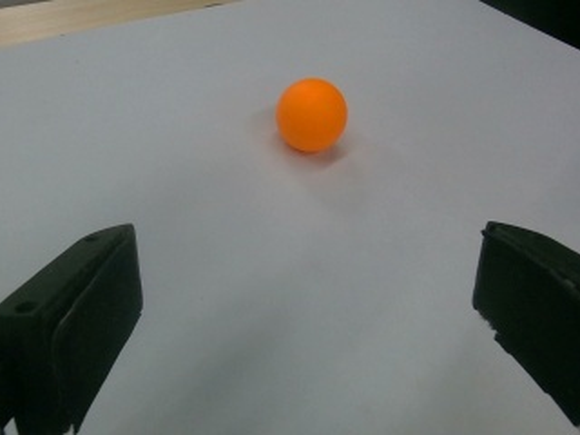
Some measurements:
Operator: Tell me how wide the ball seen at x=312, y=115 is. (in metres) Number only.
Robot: 0.038
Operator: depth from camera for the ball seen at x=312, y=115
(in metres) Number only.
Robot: 0.206
